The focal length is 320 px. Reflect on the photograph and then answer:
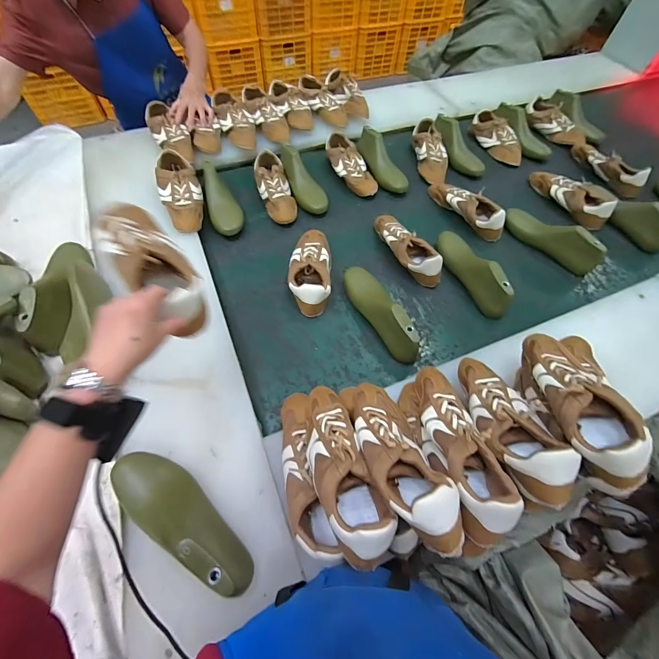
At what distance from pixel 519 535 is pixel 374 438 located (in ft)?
1.08

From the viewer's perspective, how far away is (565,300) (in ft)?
2.48

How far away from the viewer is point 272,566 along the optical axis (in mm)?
471

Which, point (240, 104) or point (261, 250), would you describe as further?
point (240, 104)

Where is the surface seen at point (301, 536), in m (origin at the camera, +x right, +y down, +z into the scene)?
(-0.039, 0.288, 0.444)

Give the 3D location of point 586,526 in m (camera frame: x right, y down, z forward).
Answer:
(0.615, 0.471, 0.760)

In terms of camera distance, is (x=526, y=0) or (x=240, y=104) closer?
(x=240, y=104)

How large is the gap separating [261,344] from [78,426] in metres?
0.43

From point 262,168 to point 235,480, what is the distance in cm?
80.5

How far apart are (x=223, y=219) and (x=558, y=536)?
1.13m

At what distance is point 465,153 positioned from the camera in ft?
3.43

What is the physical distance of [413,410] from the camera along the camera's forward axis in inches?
21.53

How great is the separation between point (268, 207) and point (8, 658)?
35.93 inches

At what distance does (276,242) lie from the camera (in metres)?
0.86

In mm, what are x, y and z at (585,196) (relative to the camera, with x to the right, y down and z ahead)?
(760, -394, 945)

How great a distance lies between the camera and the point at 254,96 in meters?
1.04

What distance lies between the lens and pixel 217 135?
0.99m

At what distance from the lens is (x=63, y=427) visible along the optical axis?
28.6cm

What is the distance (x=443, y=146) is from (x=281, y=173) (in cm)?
54.5

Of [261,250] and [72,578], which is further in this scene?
[261,250]

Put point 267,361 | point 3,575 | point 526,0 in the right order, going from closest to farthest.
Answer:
point 3,575
point 267,361
point 526,0

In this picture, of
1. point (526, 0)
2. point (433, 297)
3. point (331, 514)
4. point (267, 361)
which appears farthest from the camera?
point (526, 0)

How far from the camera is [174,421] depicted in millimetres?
574
